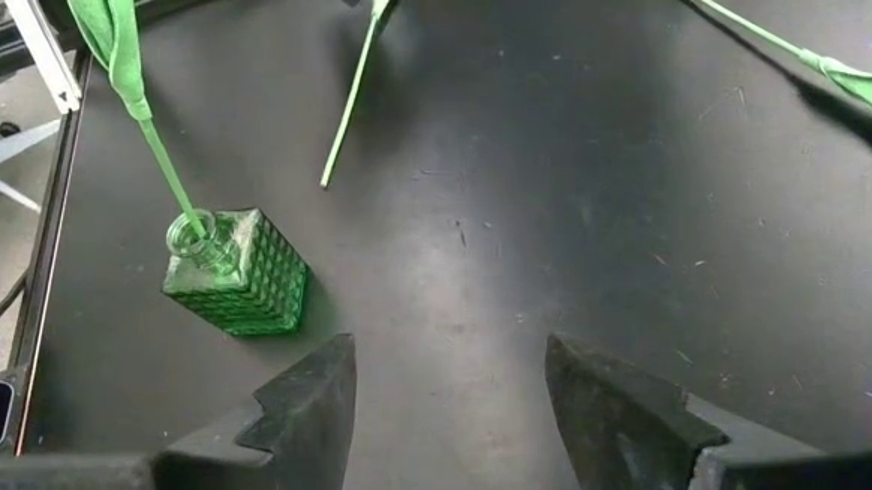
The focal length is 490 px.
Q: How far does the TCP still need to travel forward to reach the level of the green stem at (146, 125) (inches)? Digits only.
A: 3.2
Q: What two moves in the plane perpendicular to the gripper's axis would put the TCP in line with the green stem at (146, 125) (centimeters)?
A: 10.6 left, then 4.4 up
